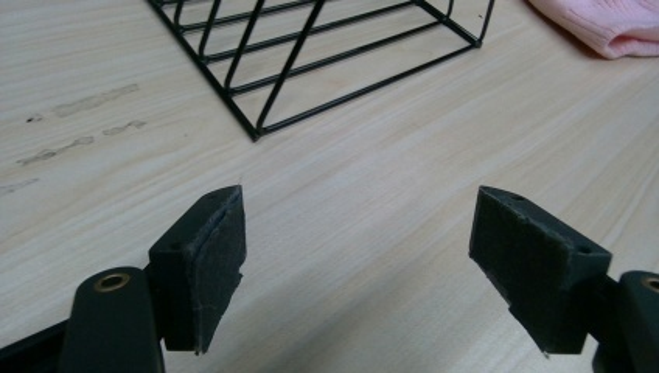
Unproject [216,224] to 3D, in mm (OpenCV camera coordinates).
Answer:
(-26, 9, 77)

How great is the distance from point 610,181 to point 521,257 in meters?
0.17

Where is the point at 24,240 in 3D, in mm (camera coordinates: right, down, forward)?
(-118, 21, 129)

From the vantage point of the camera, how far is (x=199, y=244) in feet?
0.22

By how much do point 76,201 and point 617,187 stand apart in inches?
11.05

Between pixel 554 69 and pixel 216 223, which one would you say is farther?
pixel 554 69

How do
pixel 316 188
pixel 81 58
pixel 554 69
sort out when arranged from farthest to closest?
1. pixel 554 69
2. pixel 81 58
3. pixel 316 188

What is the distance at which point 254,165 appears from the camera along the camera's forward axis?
164 mm

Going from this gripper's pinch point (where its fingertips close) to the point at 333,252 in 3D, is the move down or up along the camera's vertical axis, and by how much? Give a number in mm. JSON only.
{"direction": "down", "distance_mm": 21}

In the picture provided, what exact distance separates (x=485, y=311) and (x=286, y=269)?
0.09 metres

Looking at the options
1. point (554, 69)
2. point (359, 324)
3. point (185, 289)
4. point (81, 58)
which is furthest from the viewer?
point (554, 69)

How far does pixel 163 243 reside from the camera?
0.221ft

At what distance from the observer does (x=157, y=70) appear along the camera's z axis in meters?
0.19

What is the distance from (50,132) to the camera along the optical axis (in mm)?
156

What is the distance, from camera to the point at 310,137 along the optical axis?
17.9cm

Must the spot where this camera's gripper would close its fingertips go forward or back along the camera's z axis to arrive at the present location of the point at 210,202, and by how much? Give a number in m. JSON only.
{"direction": "back", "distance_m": 0.029}

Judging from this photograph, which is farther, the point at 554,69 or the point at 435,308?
the point at 554,69

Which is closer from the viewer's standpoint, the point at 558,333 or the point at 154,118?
the point at 558,333

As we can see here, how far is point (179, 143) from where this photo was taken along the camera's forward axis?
16.4 centimetres

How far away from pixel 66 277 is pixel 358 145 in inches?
5.46

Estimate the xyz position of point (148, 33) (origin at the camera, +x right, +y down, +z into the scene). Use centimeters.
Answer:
(-11.0, -9.3, 20.4)

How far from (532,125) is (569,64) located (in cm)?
9.5

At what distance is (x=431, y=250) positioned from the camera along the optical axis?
154mm

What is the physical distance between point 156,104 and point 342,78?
107mm

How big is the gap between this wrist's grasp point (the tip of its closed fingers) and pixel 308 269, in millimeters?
42

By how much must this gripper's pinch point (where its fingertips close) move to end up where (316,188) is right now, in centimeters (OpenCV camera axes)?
(-1.6, -0.6, 4.9)

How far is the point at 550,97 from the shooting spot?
23.5 centimetres
